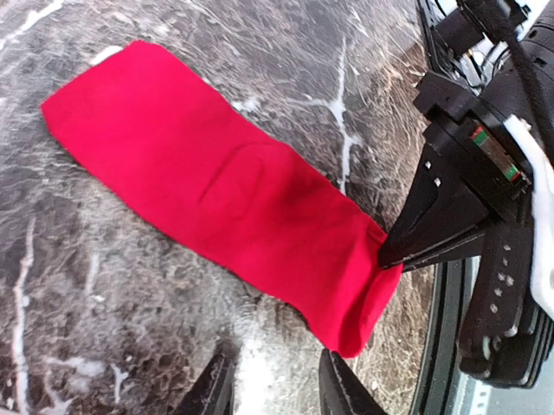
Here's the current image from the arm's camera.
**Question:** Depth estimate for the point at x=436, y=173, please.
**Answer:** 133 mm

**Question:** What is the depth value of the point at x=189, y=221?
**Answer:** 133 mm

**Question:** Distance of the point at x=151, y=359 from the lens?
**Answer:** 110 mm

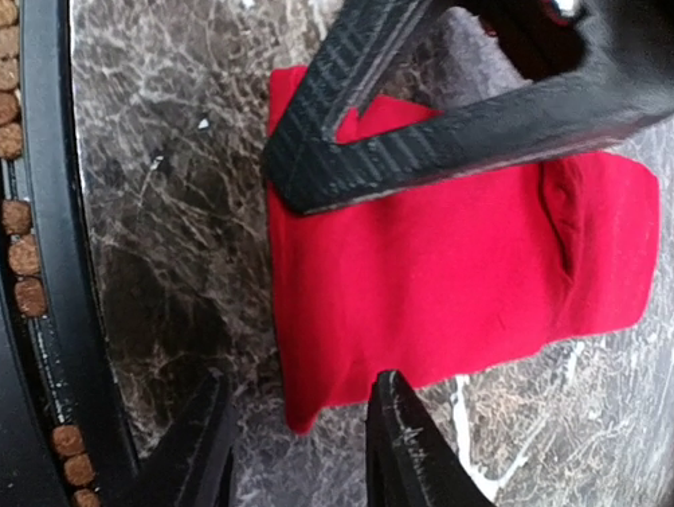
**Question:** Depth estimate for the point at x=363, y=167, please.
**Answer:** 83 mm

**Question:** What is the depth value of the point at x=269, y=67?
**Answer:** 101 mm

**Question:** Distance of the point at x=599, y=207 from the lens?
**Answer:** 175 mm

